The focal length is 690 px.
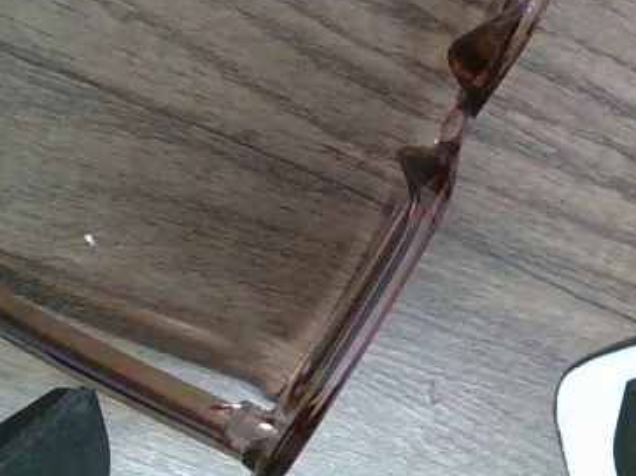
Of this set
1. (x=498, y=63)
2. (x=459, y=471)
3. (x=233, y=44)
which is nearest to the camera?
(x=498, y=63)

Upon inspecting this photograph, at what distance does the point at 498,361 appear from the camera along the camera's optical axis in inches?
6.39

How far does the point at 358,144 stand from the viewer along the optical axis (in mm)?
150

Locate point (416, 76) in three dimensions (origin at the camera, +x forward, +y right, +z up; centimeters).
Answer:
(15.0, 2.2, 3.6)

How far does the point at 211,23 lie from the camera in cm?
14.2

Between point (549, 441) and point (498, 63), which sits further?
point (549, 441)

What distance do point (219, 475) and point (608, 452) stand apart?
9.4cm

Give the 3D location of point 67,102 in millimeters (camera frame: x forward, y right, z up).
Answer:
(140, -51, 28)

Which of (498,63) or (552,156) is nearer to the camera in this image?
(498,63)

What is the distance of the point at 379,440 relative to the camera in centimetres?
16.0

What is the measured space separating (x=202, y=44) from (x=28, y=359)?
74 millimetres

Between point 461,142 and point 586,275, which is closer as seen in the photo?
point 461,142

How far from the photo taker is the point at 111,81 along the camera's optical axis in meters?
0.141

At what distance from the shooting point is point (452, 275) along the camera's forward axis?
0.517 feet

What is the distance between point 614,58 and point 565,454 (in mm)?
97

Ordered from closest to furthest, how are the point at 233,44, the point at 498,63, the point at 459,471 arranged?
the point at 498,63 < the point at 233,44 < the point at 459,471

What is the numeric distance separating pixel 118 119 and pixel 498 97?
84mm

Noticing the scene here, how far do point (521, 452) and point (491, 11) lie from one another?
0.104 m

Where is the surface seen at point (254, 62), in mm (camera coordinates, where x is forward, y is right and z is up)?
(144, -13, 37)

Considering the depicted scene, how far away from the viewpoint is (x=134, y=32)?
5.51 inches

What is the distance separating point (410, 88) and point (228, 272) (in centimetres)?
5.7

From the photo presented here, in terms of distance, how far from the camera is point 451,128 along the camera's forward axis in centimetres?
14.5

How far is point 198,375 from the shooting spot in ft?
0.498
